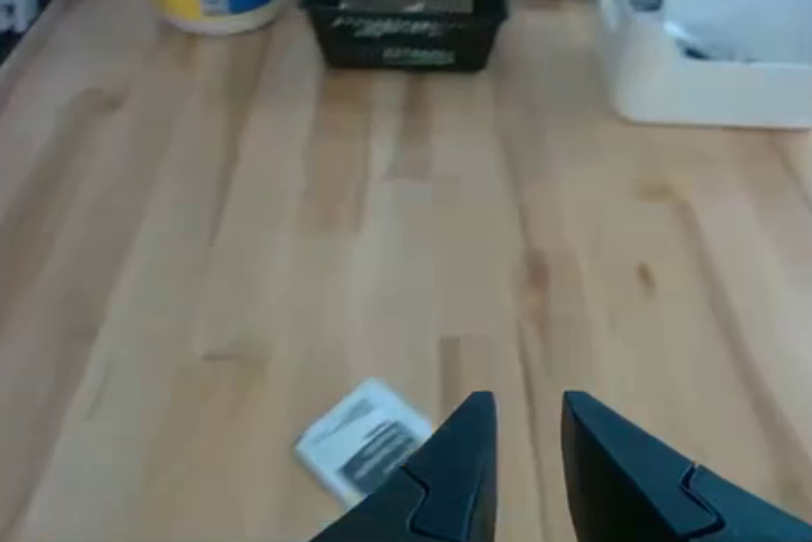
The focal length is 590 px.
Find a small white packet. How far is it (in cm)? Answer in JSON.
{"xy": [354, 446], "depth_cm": 27.9}
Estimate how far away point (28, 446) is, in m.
0.27
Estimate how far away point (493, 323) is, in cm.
33.1
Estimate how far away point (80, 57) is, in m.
0.45
